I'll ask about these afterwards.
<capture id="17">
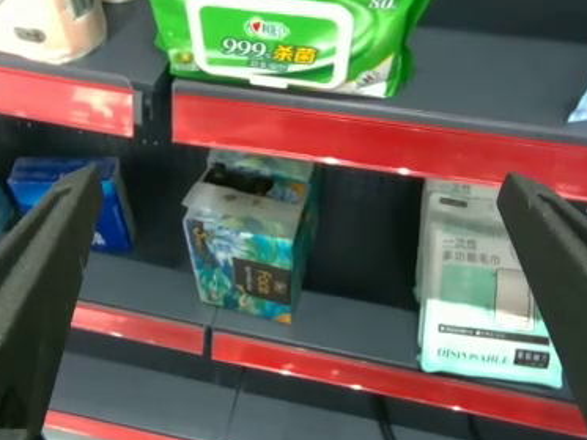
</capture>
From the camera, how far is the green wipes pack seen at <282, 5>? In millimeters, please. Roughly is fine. Close to 341 mm.
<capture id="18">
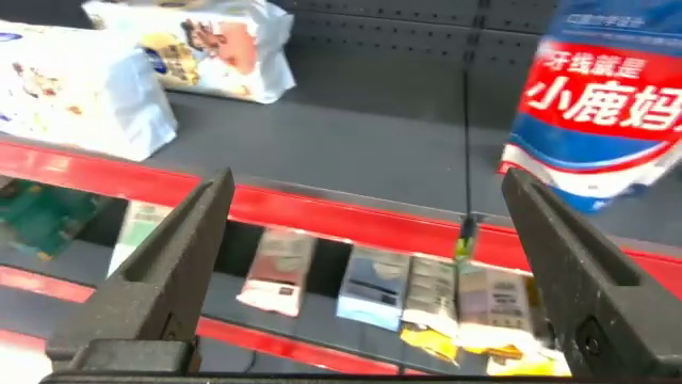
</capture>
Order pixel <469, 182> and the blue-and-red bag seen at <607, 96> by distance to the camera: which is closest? That would be the blue-and-red bag seen at <607, 96>.
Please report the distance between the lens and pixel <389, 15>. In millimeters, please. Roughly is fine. Looks like 492 mm.
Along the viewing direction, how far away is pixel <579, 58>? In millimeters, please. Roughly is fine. It's 245 mm away.
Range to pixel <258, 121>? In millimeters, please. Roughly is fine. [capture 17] Maybe 405 mm.
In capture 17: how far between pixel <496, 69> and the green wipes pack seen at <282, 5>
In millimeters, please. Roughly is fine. Best guess: 203 mm.
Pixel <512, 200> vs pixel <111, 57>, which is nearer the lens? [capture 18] Should be pixel <512, 200>.
